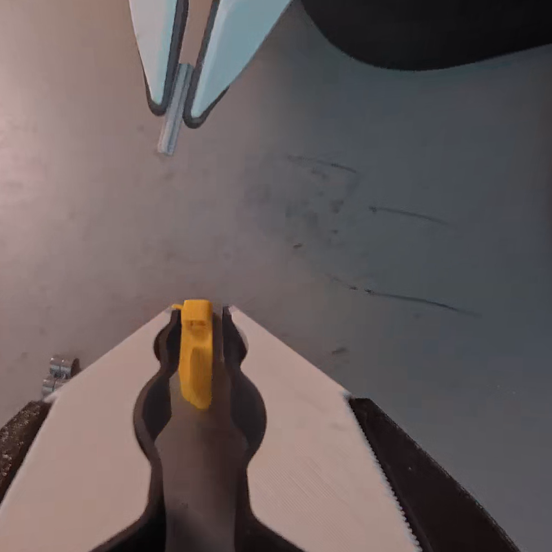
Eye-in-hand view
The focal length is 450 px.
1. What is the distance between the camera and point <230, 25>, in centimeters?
12.7 cm
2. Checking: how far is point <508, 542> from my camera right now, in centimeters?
6.7 cm
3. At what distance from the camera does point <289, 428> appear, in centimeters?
8.6 cm
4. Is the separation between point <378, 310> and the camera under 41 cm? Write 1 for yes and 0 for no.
1
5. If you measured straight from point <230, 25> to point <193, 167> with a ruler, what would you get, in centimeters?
7.7 cm
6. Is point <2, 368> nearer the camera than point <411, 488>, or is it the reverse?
Point <411, 488>
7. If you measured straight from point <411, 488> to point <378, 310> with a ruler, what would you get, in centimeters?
10.6 cm
